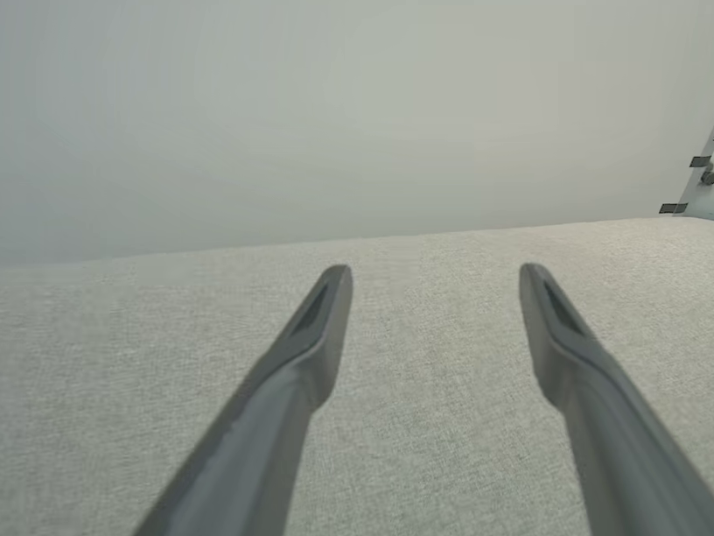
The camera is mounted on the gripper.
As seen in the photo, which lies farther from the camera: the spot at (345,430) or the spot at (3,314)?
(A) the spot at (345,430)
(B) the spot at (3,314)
(B)
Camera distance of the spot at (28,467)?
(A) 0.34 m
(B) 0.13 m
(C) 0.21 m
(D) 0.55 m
(C)
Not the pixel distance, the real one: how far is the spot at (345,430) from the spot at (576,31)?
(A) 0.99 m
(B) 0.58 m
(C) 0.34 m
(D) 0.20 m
(B)
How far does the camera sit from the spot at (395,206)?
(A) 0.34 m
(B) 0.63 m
(B)
